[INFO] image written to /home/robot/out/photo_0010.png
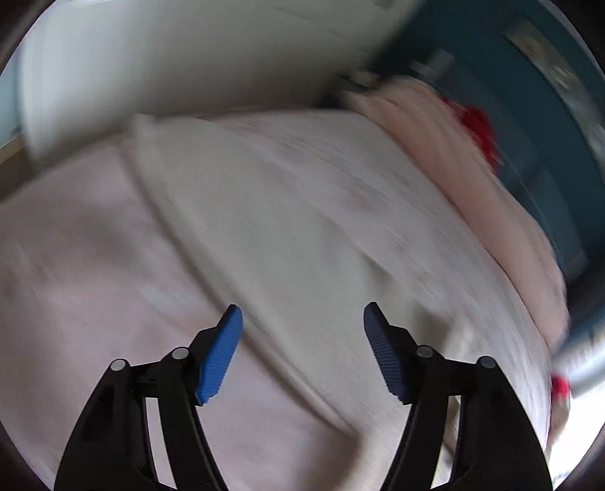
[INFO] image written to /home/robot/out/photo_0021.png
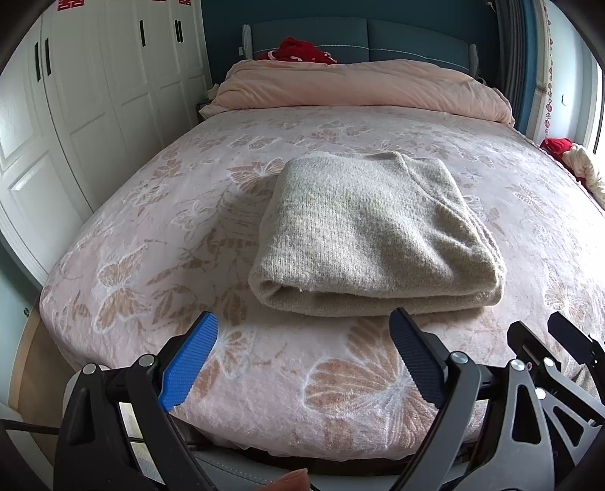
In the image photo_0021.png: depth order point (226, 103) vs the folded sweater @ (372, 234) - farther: Point (226, 103).
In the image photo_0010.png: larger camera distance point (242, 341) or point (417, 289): Point (417, 289).
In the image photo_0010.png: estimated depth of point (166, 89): 59.4 cm.
